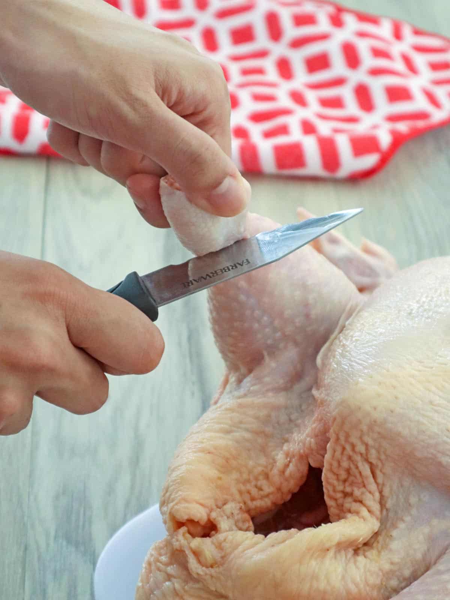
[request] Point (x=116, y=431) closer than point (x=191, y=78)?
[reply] No
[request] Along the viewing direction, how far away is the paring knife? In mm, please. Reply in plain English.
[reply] 496 mm.
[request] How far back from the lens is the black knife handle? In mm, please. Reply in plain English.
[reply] Looks like 462 mm.
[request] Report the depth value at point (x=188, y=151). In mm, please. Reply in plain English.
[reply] Roughly 462 mm.
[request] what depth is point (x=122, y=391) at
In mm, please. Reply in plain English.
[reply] 639 mm, roughly.
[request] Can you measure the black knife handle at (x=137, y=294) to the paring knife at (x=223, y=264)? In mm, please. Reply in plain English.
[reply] Somewhere around 50 mm.
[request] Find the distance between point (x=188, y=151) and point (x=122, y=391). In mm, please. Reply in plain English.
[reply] ~212 mm
